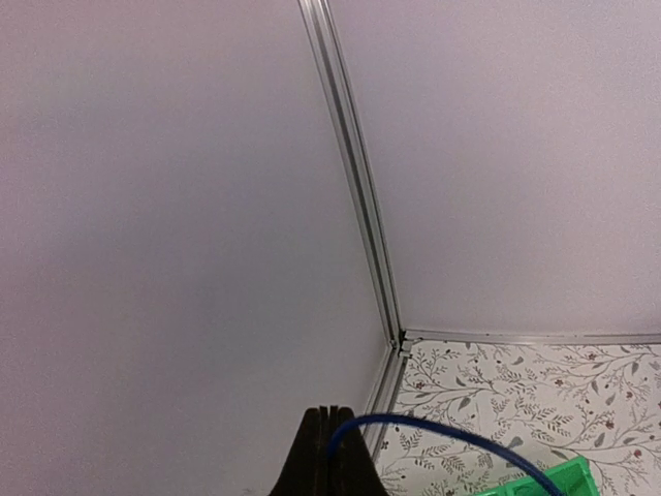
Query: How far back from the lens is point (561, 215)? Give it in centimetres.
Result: The depth is 46.3 cm.
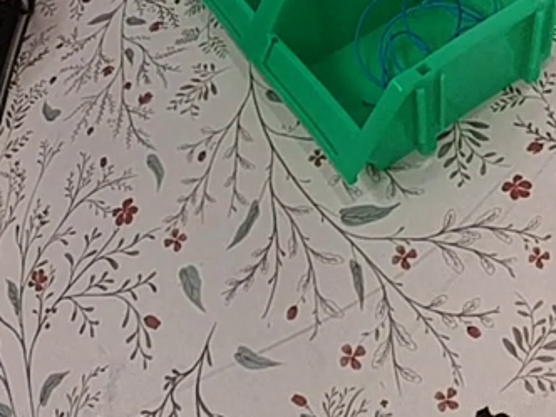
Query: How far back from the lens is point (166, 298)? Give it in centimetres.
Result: The depth is 33.6 cm.
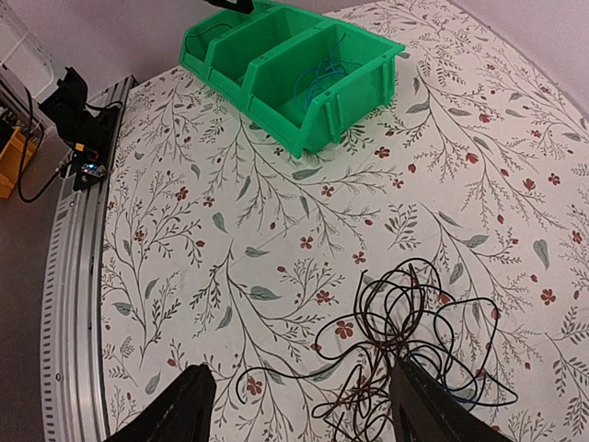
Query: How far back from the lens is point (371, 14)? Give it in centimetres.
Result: The depth is 51.0 cm.
